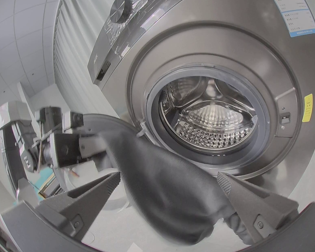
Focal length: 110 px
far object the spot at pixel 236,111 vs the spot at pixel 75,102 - the spot at pixel 75,102
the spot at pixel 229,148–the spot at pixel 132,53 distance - 0.39 metres
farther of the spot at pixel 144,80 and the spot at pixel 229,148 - the spot at pixel 229,148
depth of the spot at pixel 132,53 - 0.20 metres
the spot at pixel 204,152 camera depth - 0.37 metres
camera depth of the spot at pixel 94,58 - 0.28 metres
